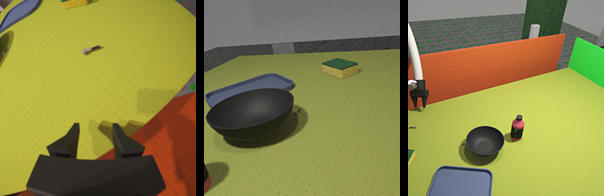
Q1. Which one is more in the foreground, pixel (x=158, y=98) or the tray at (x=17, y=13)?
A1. pixel (x=158, y=98)

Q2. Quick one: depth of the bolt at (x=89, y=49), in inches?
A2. approx. 6.8 in

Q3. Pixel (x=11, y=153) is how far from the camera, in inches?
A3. approx. 7.1 in

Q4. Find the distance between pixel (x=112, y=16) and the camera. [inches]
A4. approx. 7.3 in

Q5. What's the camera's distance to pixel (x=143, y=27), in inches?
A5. approx. 6.8 in

